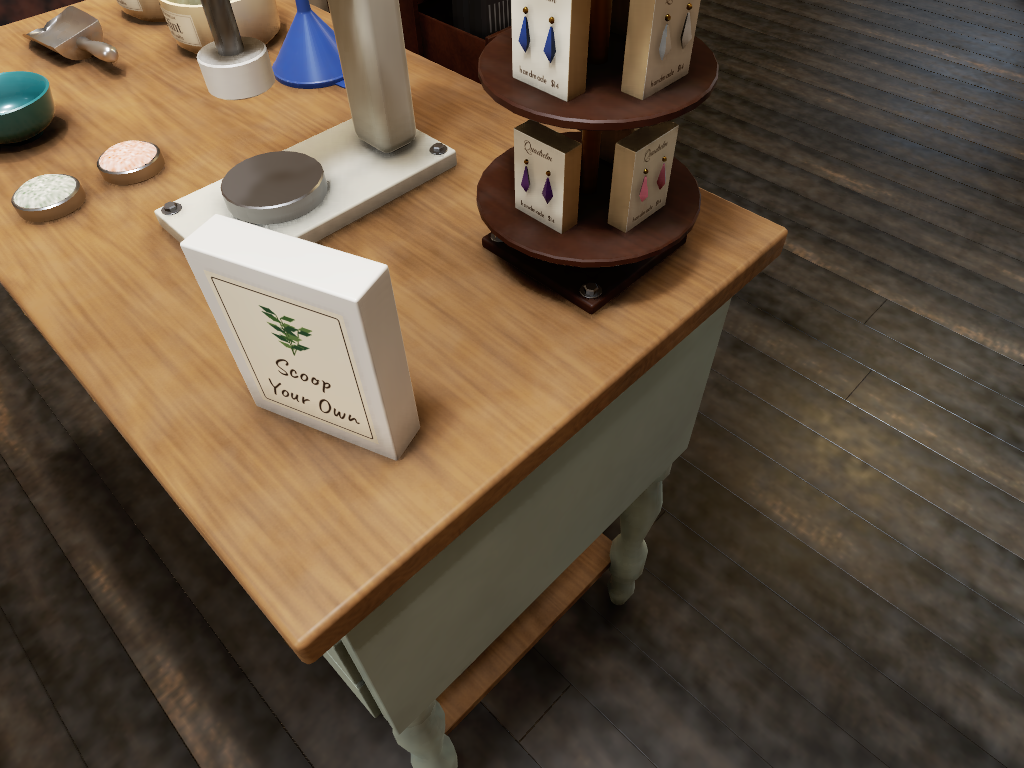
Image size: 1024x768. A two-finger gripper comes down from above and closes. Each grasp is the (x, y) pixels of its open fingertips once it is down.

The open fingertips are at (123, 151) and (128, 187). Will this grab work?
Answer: Yes

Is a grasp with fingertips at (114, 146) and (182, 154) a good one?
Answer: No

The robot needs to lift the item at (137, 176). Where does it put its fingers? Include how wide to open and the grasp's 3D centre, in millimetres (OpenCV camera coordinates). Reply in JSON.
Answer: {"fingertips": [[93, 179], [172, 155]], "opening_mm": 85, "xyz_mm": [-415, -238, 765]}

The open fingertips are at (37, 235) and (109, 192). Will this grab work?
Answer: No

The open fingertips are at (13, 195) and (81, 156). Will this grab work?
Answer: No

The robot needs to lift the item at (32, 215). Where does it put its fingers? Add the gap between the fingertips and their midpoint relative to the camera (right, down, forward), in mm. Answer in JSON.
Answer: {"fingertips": [[7, 218], [93, 187]], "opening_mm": 86, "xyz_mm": [-479, -189, 724]}

